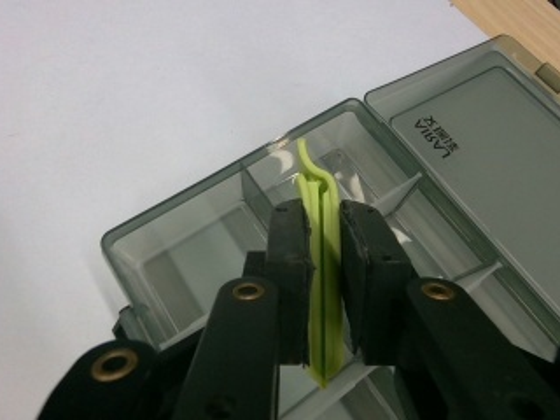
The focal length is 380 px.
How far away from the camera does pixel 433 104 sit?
0.213 metres

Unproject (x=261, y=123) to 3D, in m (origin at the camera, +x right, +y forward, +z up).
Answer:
(-0.010, 0.220, 0.050)

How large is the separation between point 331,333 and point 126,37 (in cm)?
23.3

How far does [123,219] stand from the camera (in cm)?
19.5

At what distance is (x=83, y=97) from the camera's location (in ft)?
0.729

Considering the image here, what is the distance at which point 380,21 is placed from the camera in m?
0.256

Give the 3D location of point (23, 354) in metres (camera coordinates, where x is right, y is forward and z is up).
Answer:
(-0.113, 0.169, -0.064)

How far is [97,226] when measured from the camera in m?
0.193

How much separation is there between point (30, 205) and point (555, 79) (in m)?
0.309

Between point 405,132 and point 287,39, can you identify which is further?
point 287,39

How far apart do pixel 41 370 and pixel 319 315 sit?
14.6cm

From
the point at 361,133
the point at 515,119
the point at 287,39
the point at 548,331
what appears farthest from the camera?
the point at 287,39

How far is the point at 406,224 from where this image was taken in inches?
7.73

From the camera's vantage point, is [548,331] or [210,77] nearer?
[548,331]

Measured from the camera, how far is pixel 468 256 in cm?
17.2

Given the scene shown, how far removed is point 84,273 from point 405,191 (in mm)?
155

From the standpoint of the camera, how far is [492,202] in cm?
19.5
